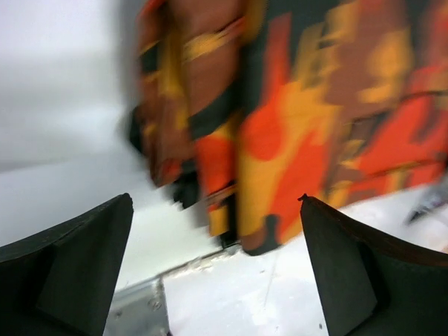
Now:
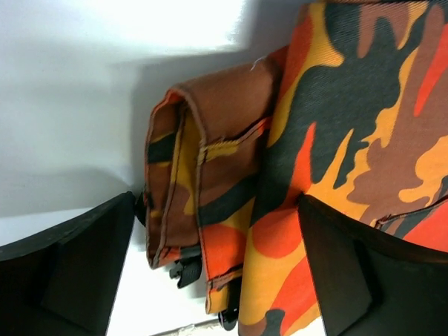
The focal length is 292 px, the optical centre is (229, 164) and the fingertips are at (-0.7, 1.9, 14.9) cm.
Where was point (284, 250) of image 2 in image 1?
[273, 151]
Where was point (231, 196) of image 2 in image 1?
[219, 101]
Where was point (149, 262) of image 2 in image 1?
[154, 181]
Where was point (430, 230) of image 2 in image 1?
[400, 131]
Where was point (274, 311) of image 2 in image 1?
[269, 217]
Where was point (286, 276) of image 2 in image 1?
[276, 179]
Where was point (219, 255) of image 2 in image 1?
[214, 168]
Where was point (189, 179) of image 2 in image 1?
[180, 87]
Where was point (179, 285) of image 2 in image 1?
[181, 207]
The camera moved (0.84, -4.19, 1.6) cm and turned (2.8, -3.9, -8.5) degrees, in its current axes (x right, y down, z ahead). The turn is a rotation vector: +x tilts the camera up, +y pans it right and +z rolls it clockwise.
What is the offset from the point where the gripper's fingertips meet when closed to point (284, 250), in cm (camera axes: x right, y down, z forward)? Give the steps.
Match in image 1: (273, 151)
Lens distortion: small
With the camera's turn undone = (273, 151) rotated by (-2.8, 3.9, 8.5) degrees = (294, 173)
Parallax in y = 173 − 250 = -77 px
Pixels from centre = 173 − 164 = 9 px
Depth = (focal length × move down − pixels from centre × move ahead) ÷ parallax = (292 × (-4.19) − 9 × 1.6) ÷ (-77) = (-1223.48 − 14.4) ÷ (-77) = -1237.88 ÷ (-77) = 16.1 cm
Right of the camera = (x − centre x) × depth ÷ focal length = (284 − 229) × 16.1 ÷ 292 = 3.0 cm
Down from the camera = (y − centre y) × depth ÷ focal length = (250 − 164) × 16.1 ÷ 292 = 4.7 cm
Offset = (right, down, depth) − fingertips = (3.0, 4.7, 16.1) − (-0.7, 1.9, 14.9) = (3.7, 2.8, 1.2) cm
Between the fingers? no
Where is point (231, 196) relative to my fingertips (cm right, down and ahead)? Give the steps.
Match in image 1: (219, 101)
Lens distortion: small
With the camera's turn undone = (219, 101) rotated by (-2.8, 3.9, 8.5) degrees = (247, 116)
Parallax in y = 116 − 196 = -80 px
Pixels from centre = 116 − 164 = -48 px
Depth = (focal length × move down − pixels from centre × move ahead) ÷ parallax = (292 × (-4.19) − (-48) × 1.6) ÷ (-80) = (-1223.48 − (-76.8)) ÷ (-80) = -1146.68 ÷ (-80) = 14.3 cm
Right of the camera = (x − centre x) × depth ÷ focal length = (231 − 229) × 14.3 ÷ 292 = 0.1 cm
Down from the camera = (y − centre y) × depth ÷ focal length = (196 − 164) × 14.3 ÷ 292 = 1.6 cm
Offset = (right, down, depth) − fingertips = (0.1, 1.6, 14.3) − (-0.7, 1.9, 14.9) = (0.8, -0.3, -0.6) cm
Between the fingers? yes
